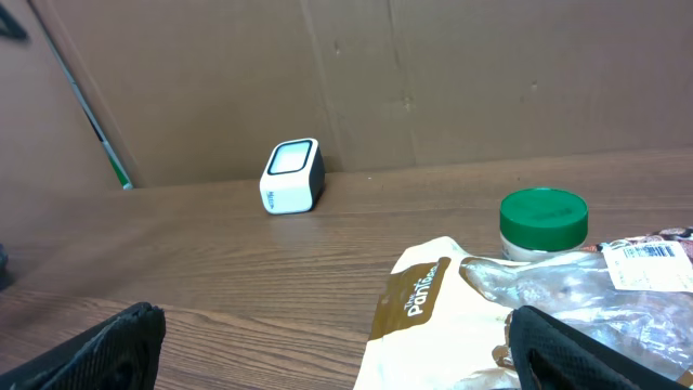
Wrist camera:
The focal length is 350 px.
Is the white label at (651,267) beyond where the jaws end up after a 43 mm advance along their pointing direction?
yes
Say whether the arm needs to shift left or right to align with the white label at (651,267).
right
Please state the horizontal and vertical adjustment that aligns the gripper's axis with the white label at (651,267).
right 186 mm, down 57 mm
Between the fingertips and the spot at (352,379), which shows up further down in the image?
the spot at (352,379)
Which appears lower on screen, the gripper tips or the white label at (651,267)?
the gripper tips
